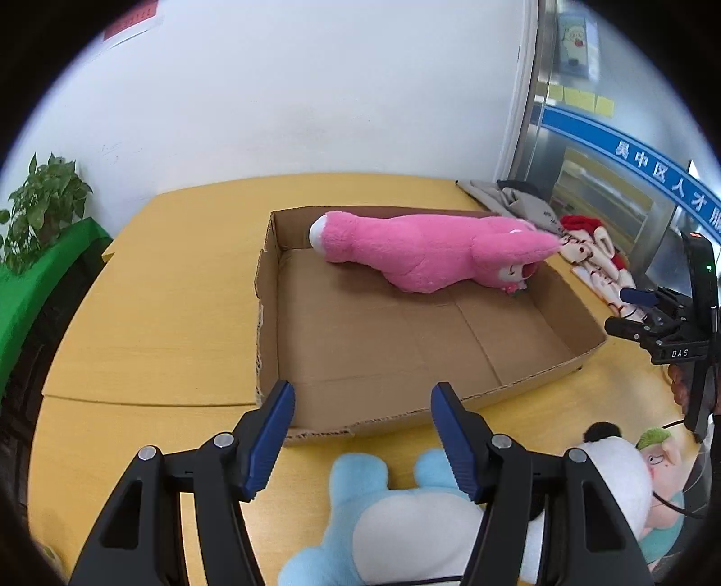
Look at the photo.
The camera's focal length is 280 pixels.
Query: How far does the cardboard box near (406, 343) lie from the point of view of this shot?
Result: 14 inches.
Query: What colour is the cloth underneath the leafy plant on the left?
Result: Bright green
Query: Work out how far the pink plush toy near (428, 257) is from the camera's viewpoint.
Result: 14 inches.
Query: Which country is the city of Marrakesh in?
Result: Marrakesh is in Morocco.
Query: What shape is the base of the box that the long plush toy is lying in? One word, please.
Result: Rectangular
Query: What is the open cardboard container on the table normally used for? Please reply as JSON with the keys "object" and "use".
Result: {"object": "cardboard box", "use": "holding, storing or carrying things"}
